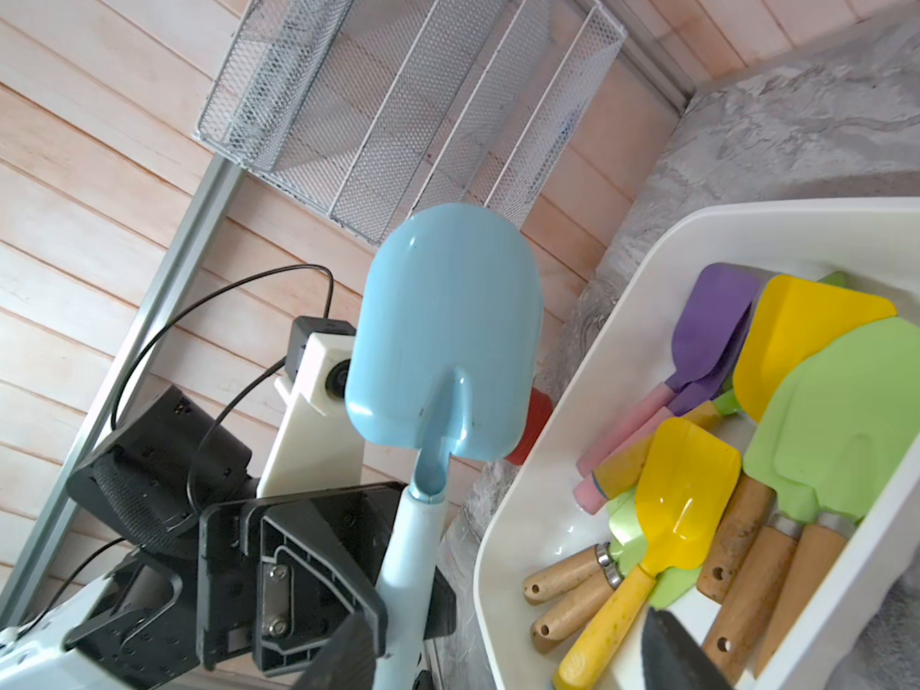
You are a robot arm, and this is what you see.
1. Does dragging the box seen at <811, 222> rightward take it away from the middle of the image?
yes
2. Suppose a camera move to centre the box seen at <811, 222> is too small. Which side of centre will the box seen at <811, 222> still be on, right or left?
right
